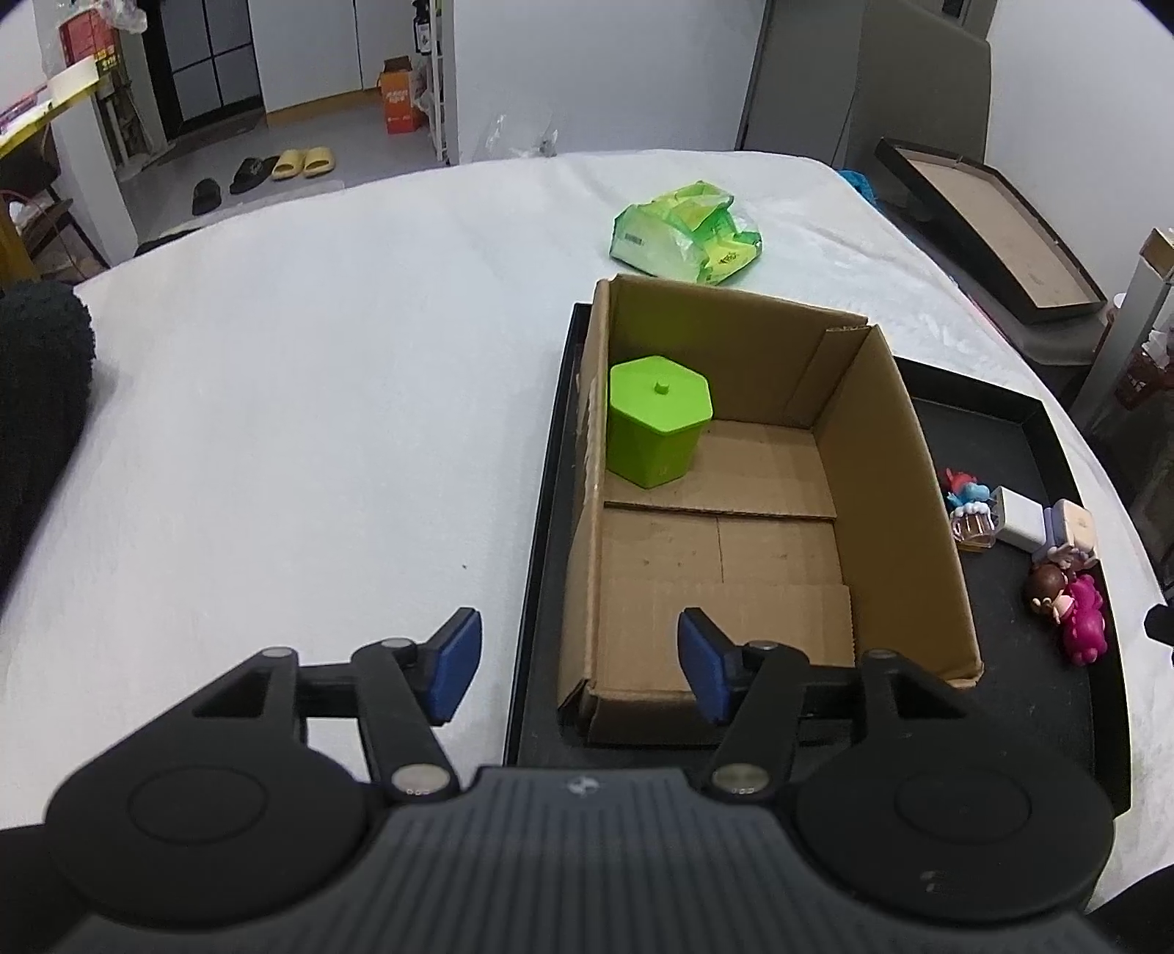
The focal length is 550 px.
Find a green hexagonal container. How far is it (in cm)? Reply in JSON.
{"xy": [658, 420], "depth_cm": 25.3}
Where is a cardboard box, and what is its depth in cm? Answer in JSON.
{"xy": [902, 470], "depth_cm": 22.4}
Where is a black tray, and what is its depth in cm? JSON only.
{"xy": [979, 425], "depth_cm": 35.4}
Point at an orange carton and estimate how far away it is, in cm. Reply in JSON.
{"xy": [398, 96], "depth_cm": 150.6}
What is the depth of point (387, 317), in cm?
37.9
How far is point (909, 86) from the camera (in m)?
0.58
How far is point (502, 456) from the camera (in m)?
0.31
